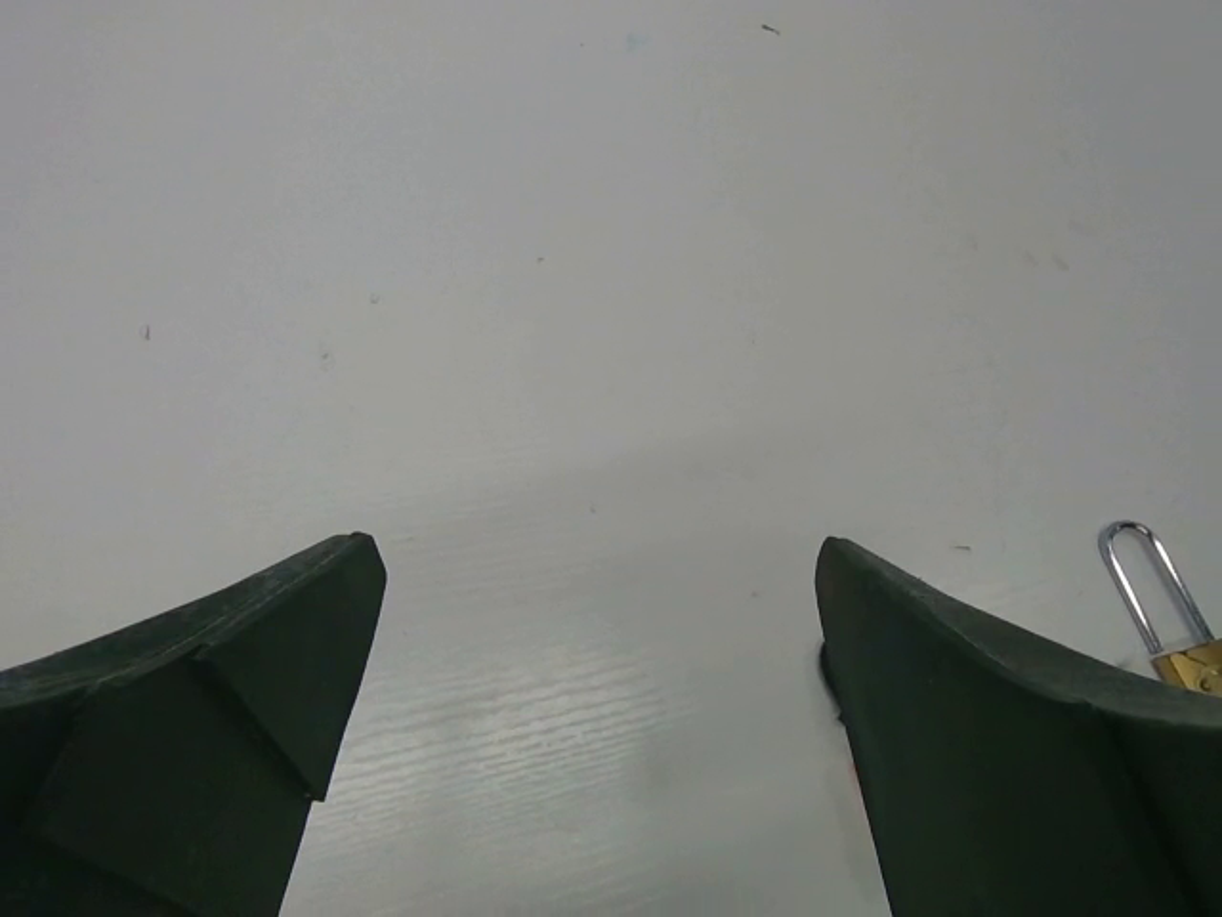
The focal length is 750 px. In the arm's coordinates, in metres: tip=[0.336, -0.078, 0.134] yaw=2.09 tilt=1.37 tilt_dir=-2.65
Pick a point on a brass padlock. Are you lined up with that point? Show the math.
Brass padlock: pixel (1194, 667)
Spot straight below the gripper: (566, 679)
Error right in the image ≈ 0.237 m
Error up in the image ≈ 0.010 m
Image right, in the arm's axes = (cos(yaw), sin(yaw)) = (cos(2.09), sin(2.09)) = (-0.496, 0.868)
Image up, in the arm's axes = (-sin(yaw), cos(yaw)) = (-0.868, -0.496)
Move = error right * image right + error up * image up = 0.237 * (-0.496, 0.868) + 0.010 * (-0.868, -0.496) = (-0.126, 0.201) m
Target = tip + move = (0.336, -0.078) + (-0.126, 0.201) = (0.210, 0.123) m
Distance to move = sqrt((-0.126)^2 + 0.201^2) = 0.237 m
Lined up (within 0.02 m)? 0.237 >= 0.02, so no
